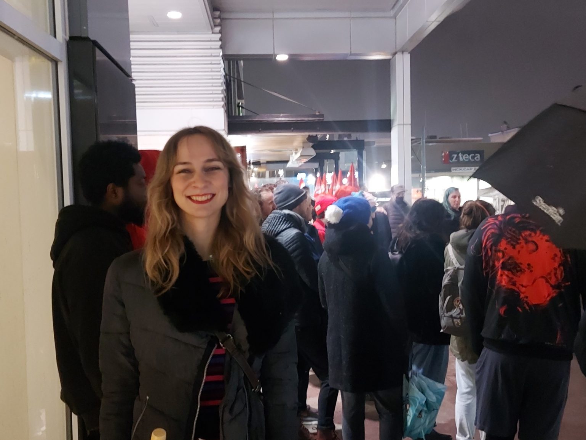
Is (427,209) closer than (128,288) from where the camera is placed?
No

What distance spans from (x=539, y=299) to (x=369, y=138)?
995 cm

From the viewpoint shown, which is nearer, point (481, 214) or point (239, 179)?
point (239, 179)

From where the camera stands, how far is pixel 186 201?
1671mm

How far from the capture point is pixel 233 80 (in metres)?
12.8

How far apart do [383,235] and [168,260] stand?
3.06 meters

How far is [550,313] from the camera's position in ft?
8.47

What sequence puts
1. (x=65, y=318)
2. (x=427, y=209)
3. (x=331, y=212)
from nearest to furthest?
(x=65, y=318) → (x=331, y=212) → (x=427, y=209)

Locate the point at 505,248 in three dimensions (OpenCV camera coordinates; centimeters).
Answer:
(118, 16, 269)

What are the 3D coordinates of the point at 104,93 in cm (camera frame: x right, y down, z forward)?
(-107, -72, 278)

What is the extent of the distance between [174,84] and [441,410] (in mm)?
6435

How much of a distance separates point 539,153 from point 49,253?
2.39 m

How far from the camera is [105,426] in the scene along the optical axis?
1598mm

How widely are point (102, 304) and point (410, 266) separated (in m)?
2.56

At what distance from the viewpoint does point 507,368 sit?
268 cm

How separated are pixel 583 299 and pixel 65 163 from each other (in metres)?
2.95

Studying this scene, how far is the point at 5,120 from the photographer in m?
2.44

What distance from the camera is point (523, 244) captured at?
264 centimetres

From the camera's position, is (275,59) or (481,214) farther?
(275,59)

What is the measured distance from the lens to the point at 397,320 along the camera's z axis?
3.11m

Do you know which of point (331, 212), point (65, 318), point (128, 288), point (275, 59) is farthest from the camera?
point (275, 59)

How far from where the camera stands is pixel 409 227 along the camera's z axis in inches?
150

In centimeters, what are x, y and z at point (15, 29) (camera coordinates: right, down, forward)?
(-118, -80, 208)
